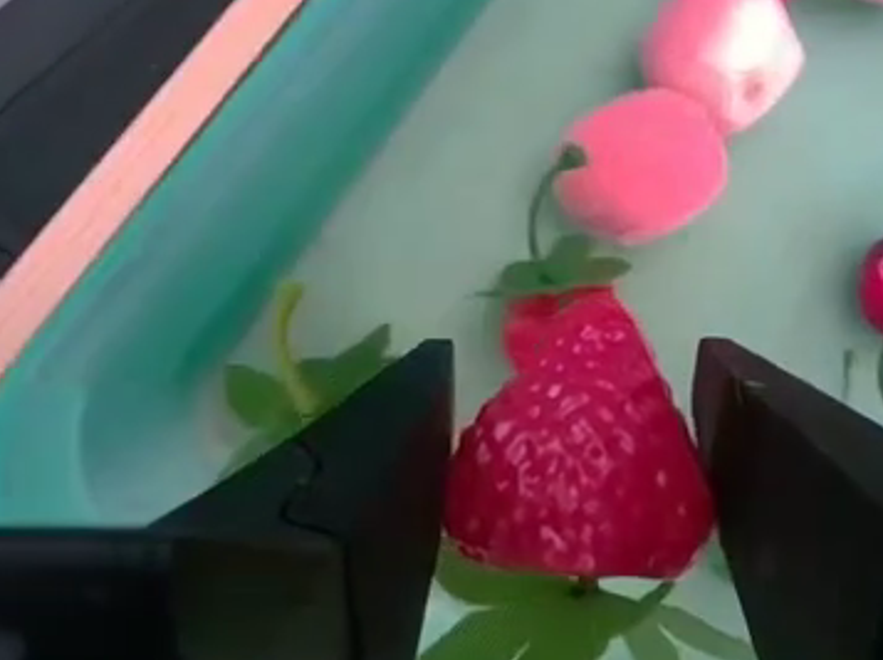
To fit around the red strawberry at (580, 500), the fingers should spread 2.9cm.
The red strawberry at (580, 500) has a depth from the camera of 8.7cm.
